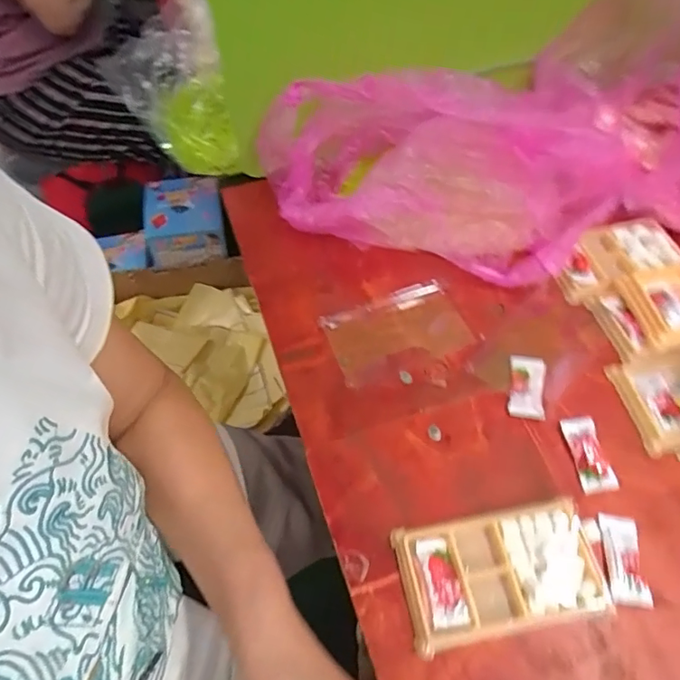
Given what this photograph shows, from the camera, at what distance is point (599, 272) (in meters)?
0.519

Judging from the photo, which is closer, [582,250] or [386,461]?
[386,461]

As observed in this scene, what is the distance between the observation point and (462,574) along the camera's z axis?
1.204 ft

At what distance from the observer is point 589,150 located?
521 millimetres

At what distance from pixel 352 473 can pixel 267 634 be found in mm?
150

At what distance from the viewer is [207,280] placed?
110.1cm

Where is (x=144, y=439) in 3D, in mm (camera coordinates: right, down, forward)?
(-129, 66, 339)

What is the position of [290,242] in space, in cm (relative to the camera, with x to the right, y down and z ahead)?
(-5.5, -10.8, 57.1)

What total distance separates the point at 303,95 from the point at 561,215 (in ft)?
0.951

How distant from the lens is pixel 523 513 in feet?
1.261

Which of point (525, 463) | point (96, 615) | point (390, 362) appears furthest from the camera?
point (390, 362)

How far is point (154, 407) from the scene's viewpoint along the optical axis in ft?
1.176

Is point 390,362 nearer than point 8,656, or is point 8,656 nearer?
point 8,656

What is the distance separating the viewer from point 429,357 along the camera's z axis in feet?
1.574

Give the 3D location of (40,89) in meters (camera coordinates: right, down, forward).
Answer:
(-0.599, -0.501, 1.030)

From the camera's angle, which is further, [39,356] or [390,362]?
[390,362]

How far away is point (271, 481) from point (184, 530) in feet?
0.846

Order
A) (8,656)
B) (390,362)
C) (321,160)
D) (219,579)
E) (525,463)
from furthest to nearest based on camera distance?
(321,160), (390,362), (525,463), (219,579), (8,656)

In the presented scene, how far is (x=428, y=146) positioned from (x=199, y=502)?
42.3 cm

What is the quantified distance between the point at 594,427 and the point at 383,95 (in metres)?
0.358

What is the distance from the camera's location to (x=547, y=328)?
493 millimetres

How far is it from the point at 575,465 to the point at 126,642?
0.339 m

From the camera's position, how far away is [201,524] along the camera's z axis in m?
0.320
